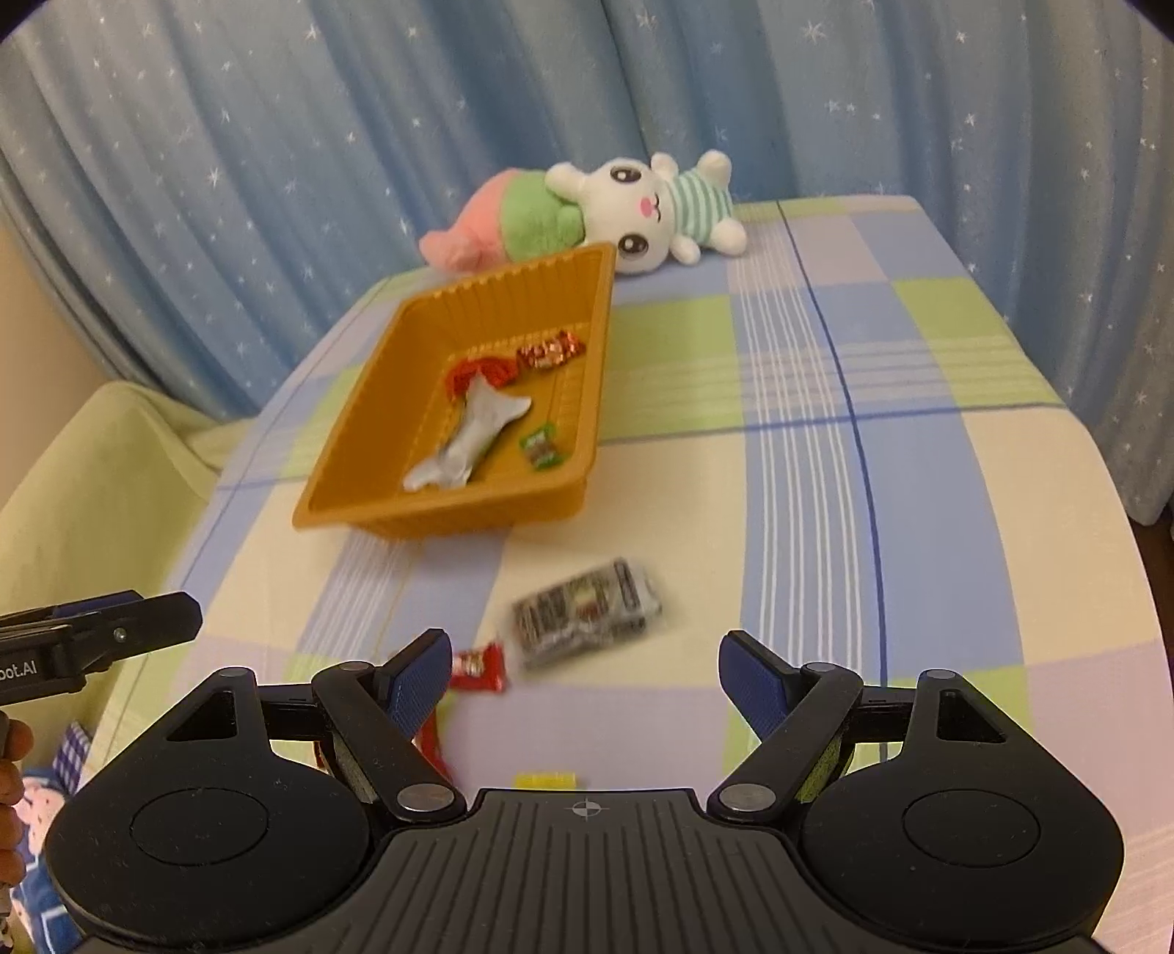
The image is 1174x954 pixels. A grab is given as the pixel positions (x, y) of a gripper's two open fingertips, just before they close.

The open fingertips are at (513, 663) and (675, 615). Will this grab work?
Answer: Yes

